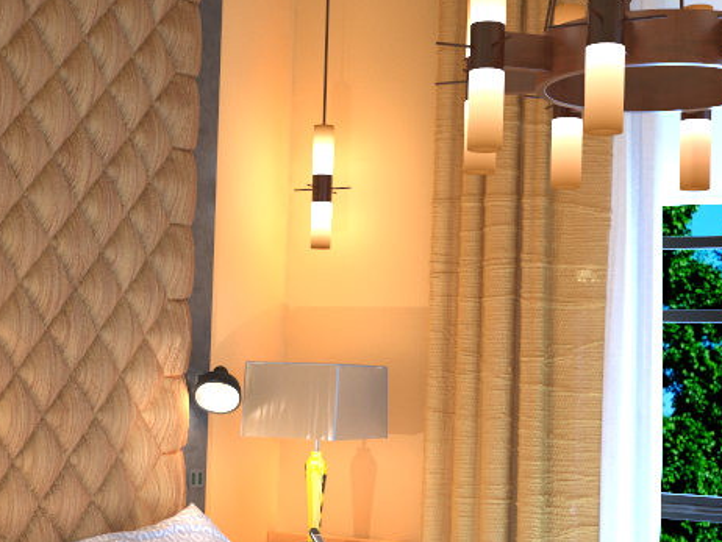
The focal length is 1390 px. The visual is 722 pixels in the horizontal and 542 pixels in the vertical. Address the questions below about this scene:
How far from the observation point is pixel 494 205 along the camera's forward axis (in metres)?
5.62

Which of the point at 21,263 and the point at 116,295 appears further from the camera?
the point at 116,295

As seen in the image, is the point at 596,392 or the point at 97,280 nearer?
the point at 97,280

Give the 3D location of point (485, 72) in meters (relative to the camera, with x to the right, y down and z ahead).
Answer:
(0.31, -0.49, 3.47)

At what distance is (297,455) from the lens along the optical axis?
6.15 metres

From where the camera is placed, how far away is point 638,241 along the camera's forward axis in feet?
18.1

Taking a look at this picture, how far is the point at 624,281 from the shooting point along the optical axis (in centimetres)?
543

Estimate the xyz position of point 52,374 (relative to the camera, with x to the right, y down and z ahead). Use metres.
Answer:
(-1.03, 0.34, 4.56)

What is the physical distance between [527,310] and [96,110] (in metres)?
1.88

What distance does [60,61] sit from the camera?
467 centimetres

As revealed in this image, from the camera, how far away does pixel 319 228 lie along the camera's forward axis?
5.93 meters

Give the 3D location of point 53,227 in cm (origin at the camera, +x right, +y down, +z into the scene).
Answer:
(-103, -15, 461)

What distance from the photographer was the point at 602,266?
548cm

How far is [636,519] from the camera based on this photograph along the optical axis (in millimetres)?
5415

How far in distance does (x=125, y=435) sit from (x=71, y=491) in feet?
1.21

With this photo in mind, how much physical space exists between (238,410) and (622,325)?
1.64m

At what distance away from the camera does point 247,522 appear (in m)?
5.93

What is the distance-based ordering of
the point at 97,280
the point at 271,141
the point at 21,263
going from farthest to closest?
the point at 271,141
the point at 97,280
the point at 21,263

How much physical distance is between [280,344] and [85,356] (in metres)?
1.55

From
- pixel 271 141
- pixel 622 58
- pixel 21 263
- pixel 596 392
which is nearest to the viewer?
pixel 622 58

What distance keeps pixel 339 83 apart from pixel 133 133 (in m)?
1.41

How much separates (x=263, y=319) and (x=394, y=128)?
1.01 m

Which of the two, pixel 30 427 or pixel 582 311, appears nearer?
pixel 30 427
